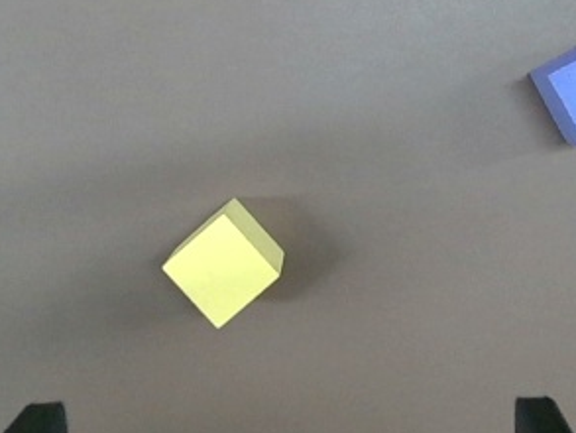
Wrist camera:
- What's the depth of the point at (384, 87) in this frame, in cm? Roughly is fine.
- 57 cm.
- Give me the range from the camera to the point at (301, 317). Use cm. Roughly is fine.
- 62 cm.
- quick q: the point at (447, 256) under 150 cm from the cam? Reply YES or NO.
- YES.
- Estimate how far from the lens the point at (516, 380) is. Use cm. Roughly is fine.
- 61 cm.
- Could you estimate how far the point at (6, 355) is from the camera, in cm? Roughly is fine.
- 64 cm.
